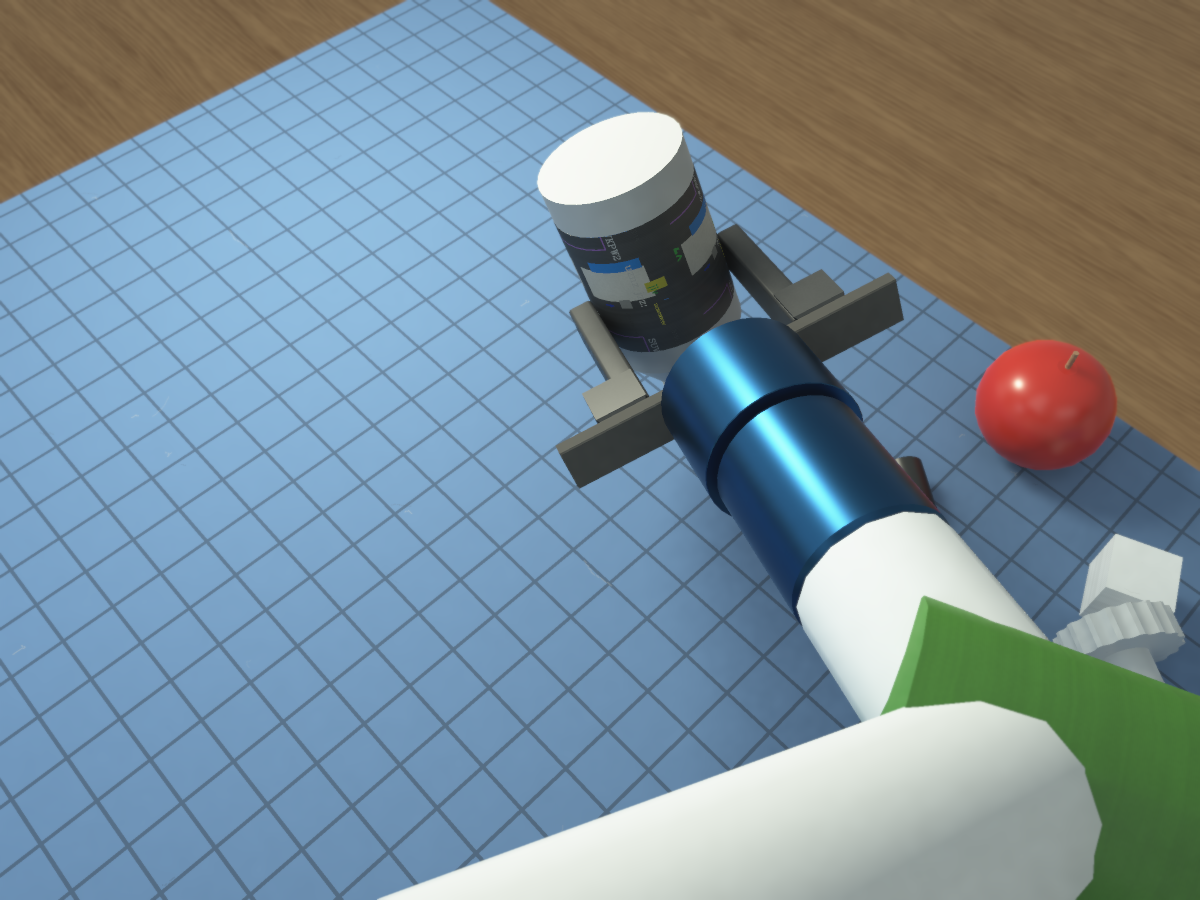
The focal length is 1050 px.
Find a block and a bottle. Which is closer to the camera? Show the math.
Block: pixel (1130, 576), depth ≈ 44.8 cm
Bottle: pixel (640, 236), depth ≈ 38.6 cm
Depths: 38.6 < 44.8
Closer: bottle
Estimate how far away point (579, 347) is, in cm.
55.1
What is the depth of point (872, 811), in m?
0.18
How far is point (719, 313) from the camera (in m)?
0.42
